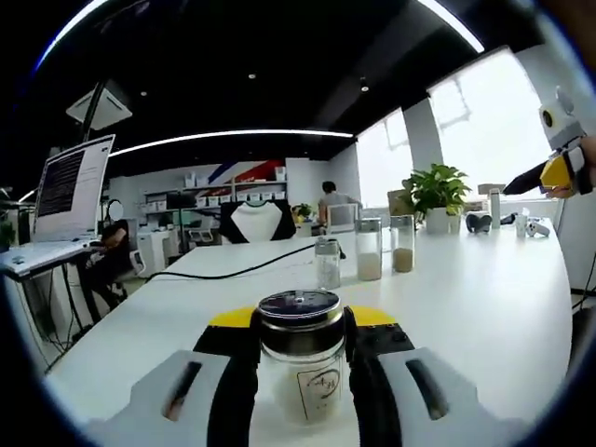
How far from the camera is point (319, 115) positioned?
347.7 centimetres

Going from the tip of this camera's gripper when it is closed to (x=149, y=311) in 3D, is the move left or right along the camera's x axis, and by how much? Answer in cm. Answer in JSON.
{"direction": "left", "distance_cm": 25.3}

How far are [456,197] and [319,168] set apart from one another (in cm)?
491.8

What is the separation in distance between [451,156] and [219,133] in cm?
395.3

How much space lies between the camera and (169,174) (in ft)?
14.21

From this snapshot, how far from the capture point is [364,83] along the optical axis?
2153 mm

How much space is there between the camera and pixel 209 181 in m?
4.67

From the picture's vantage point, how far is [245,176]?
194.19 inches

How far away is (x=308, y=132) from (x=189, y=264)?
3758mm

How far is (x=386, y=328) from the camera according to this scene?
72mm

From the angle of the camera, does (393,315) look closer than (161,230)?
Yes

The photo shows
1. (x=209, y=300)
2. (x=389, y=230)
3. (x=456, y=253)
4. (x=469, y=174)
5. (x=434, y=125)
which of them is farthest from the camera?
(x=434, y=125)

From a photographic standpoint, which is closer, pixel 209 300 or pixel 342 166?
pixel 209 300

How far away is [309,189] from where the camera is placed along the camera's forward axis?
5.30 m

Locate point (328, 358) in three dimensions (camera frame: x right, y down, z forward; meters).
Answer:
(0.012, 0.068, 0.080)

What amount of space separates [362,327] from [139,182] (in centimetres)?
623.5

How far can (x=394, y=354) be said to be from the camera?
53mm

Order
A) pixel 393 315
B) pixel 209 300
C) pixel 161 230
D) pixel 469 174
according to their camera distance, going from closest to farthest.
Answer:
pixel 393 315 → pixel 209 300 → pixel 469 174 → pixel 161 230

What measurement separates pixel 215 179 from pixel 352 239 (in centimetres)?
475.7

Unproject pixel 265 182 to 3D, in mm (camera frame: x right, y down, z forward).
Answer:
(-993, -998, 4957)

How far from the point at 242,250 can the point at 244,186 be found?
14.333 ft

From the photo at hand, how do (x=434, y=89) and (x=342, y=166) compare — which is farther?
(x=342, y=166)

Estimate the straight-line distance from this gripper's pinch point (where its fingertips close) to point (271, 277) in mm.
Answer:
327

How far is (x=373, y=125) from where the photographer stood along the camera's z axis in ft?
11.37

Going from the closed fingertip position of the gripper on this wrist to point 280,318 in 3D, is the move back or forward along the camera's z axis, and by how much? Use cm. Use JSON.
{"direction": "back", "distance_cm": 4.5}

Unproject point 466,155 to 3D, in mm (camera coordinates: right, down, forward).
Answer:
(2071, -849, 1759)

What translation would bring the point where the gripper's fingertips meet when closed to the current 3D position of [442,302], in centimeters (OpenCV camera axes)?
(20.6, 6.8, 9.2)
